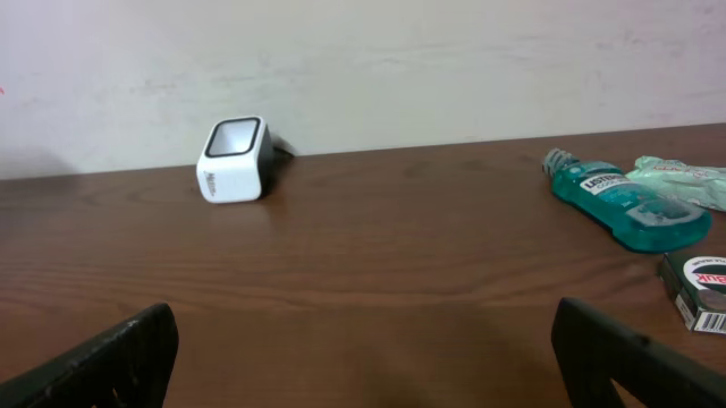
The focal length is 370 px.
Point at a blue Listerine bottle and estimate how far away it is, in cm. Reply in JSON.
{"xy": [656, 224], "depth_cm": 32.5}
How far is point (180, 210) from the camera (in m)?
0.52
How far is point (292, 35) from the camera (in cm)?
51.8
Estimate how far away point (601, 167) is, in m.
0.41
